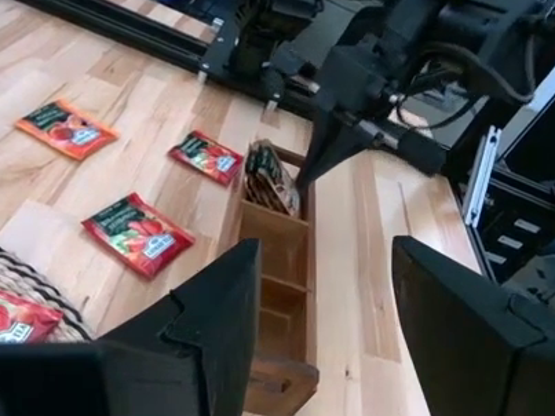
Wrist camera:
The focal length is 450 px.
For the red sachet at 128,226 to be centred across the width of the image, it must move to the right.
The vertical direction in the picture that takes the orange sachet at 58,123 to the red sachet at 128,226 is down.
